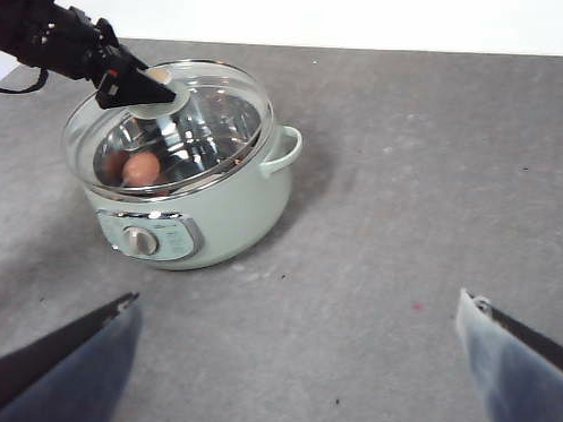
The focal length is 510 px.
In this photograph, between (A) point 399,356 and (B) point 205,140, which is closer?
(A) point 399,356

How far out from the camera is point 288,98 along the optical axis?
84.2 centimetres

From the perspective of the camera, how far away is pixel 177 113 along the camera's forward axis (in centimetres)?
65.0

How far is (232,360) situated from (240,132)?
11.18 inches

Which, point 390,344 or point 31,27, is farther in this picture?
point 390,344

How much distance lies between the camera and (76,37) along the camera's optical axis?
48.4 cm

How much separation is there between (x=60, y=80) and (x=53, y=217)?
1.275 ft

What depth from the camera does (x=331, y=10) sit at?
35.18 inches

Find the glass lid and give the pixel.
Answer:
(182, 125)

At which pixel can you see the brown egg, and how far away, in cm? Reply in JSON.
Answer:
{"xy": [143, 168], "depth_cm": 65.4}

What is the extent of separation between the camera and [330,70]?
0.882 metres

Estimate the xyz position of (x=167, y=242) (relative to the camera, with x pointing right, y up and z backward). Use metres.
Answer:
(-0.124, -0.034, -0.563)

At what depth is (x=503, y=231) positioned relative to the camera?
0.584 m

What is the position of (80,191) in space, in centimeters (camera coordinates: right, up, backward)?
(-29.3, 2.8, -77.1)

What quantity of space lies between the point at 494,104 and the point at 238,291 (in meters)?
0.467

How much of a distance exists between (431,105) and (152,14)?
0.603m

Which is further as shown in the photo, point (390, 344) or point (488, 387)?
point (390, 344)

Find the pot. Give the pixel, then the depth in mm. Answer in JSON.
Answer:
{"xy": [195, 194], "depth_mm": 529}

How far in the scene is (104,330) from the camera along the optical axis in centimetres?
10.8

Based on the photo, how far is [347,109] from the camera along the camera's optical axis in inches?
31.31
